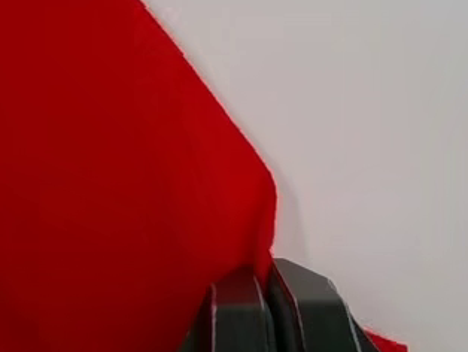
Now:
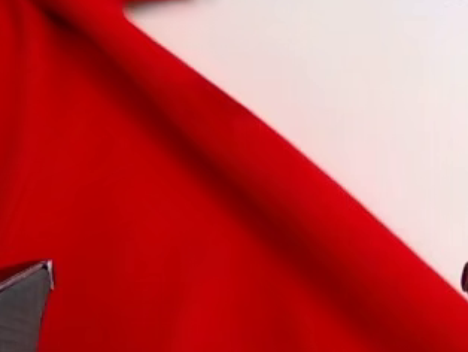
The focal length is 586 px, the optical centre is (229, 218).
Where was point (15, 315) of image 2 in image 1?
on the gripper
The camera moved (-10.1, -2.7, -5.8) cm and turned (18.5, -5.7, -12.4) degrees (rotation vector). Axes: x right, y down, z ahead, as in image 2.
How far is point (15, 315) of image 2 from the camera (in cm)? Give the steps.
In image 1: it moves with the camera, so can't triangulate
Depth ~ 8.5 cm
